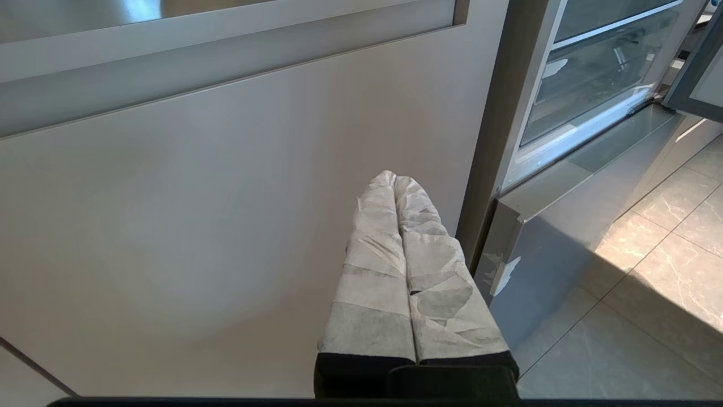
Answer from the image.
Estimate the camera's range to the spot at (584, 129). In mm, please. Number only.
707
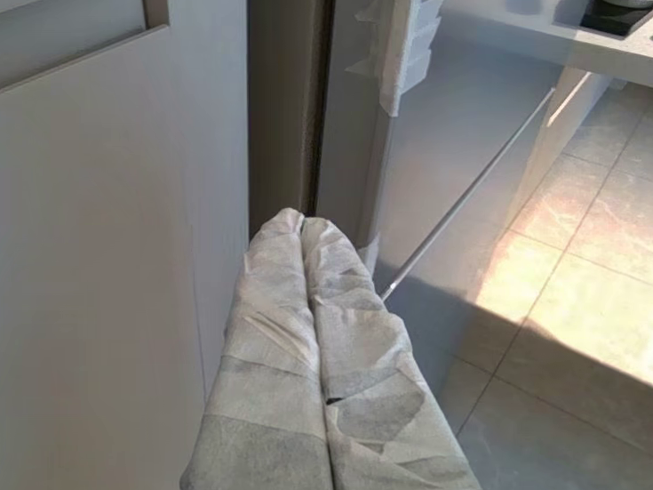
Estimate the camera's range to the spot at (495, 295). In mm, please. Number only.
1738
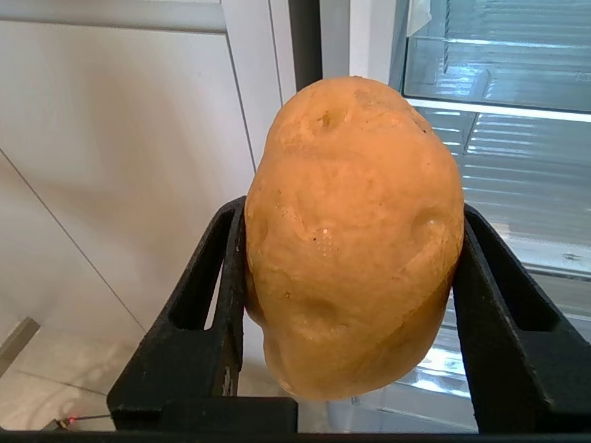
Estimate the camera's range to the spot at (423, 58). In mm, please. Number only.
379
